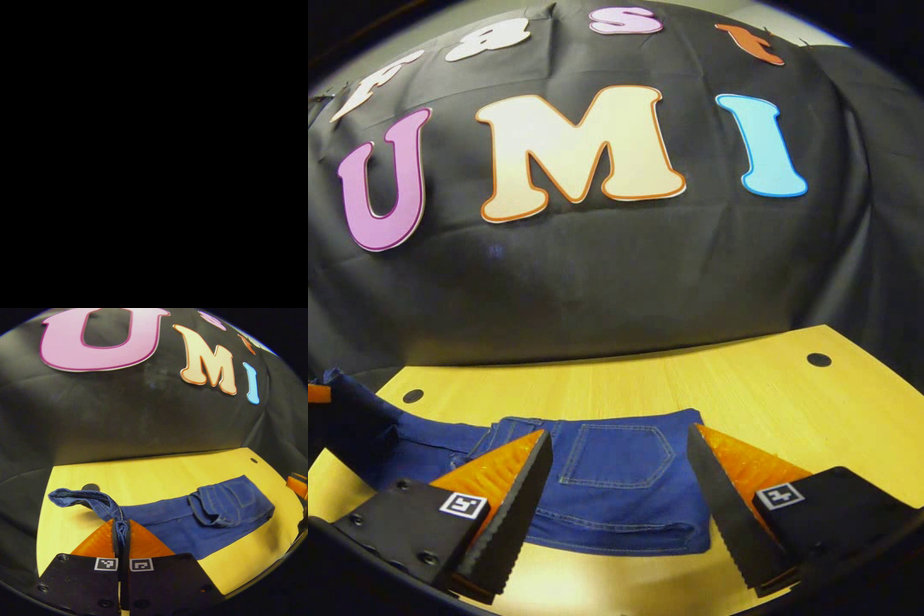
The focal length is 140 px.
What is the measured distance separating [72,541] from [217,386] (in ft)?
2.183

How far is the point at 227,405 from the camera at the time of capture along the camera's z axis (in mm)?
471

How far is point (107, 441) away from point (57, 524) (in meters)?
0.291

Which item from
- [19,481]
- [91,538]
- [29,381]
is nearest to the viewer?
[91,538]

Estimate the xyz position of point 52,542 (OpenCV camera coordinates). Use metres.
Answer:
(-0.205, 0.201, 0.184)

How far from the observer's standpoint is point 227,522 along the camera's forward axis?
0.263m

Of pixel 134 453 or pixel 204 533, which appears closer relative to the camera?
pixel 204 533

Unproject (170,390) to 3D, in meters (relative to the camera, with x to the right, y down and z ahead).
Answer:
(0.058, -0.223, 0.334)

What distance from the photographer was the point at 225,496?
13.52 inches

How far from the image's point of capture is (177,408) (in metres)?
0.387

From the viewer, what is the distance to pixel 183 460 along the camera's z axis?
0.537 m

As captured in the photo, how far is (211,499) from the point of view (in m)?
0.329

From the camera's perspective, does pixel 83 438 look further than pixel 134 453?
No

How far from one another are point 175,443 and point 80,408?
35.1 centimetres

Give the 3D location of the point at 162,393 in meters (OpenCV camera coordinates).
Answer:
(0.033, -0.209, 0.332)

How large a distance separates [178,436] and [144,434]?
0.436ft

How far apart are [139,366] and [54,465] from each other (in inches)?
16.18

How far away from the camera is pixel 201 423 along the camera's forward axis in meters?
0.475

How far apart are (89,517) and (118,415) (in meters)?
0.298

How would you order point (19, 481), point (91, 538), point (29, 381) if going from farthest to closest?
point (19, 481), point (29, 381), point (91, 538)

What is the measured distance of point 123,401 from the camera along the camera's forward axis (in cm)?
30.7

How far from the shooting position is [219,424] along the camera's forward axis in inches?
20.46

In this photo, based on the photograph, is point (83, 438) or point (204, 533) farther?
point (83, 438)
